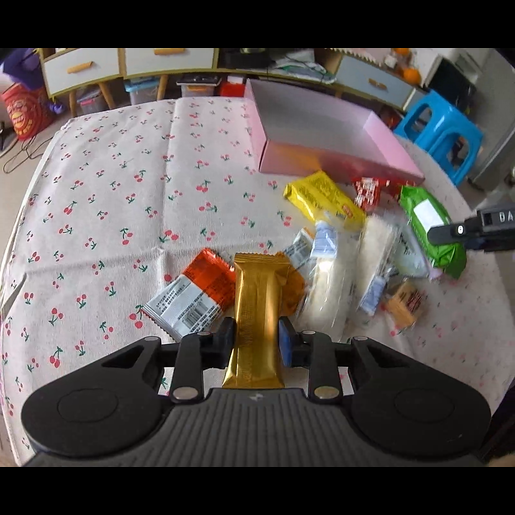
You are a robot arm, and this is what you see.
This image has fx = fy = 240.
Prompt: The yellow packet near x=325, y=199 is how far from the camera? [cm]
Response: about 22 cm

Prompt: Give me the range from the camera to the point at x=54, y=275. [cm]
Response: about 16 cm

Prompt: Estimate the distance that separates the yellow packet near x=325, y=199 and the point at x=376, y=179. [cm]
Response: about 9 cm

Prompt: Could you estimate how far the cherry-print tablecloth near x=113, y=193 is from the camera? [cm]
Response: about 21 cm

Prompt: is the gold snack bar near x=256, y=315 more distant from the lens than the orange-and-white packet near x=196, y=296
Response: no

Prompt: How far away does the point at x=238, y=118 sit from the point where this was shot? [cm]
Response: about 30 cm

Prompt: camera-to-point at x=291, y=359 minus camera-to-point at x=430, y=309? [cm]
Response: about -12 cm

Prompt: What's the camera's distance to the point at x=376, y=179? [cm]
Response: about 25 cm

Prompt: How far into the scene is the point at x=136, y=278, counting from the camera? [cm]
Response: about 18 cm

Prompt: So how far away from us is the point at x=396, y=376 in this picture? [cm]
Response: about 6 cm

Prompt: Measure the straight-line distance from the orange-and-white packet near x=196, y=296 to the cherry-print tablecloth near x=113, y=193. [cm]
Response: about 15 cm

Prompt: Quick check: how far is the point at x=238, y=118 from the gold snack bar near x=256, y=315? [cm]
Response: about 30 cm

